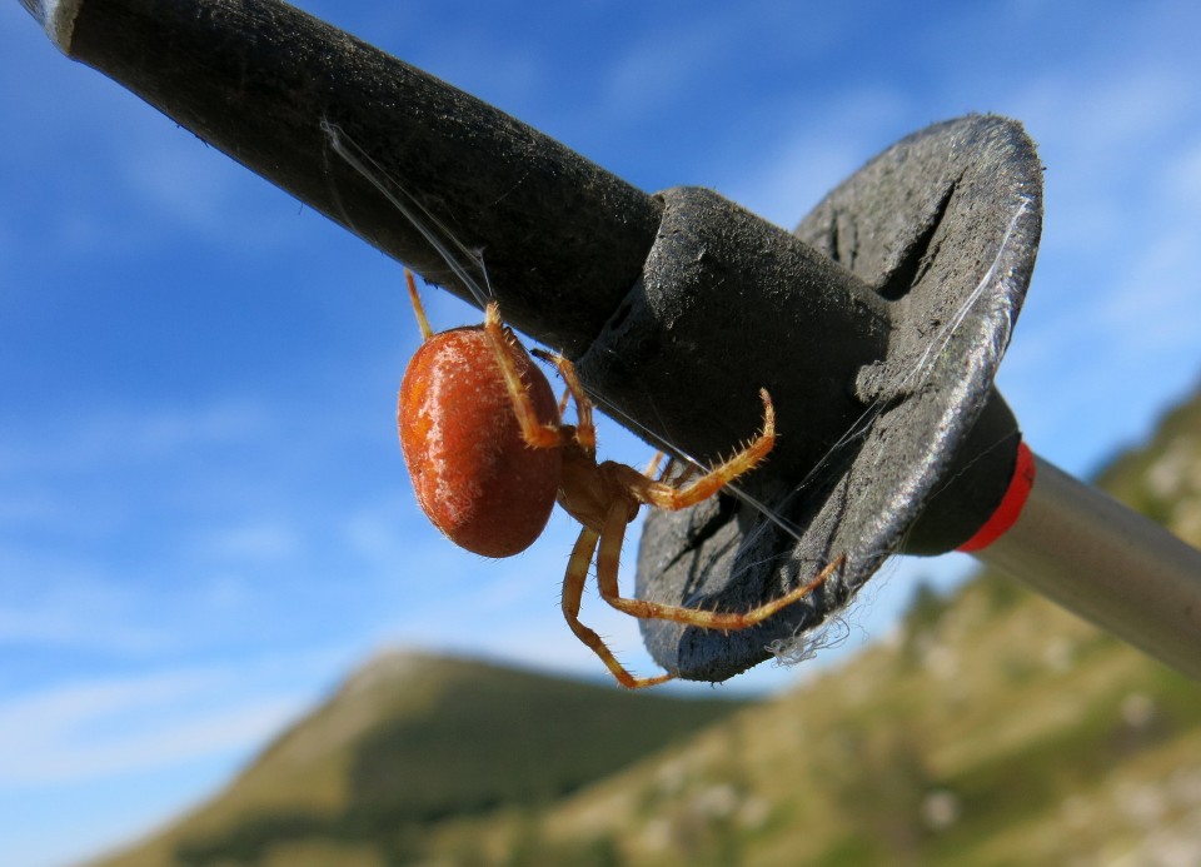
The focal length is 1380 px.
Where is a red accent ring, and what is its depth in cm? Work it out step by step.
Pixel: (1006, 503)
Edge pixels: (966, 553), (1033, 456)
Size in pixels = √((1033 - 966)² + (553 - 456)²) = 118 px
Actual size ≈ 1.2 cm
Distance = focal length × actual size / size in pixels = 1380 × 1.2 / 118 = 14.0 cm
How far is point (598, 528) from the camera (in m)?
0.18
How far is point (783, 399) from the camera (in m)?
0.13
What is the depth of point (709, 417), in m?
0.14
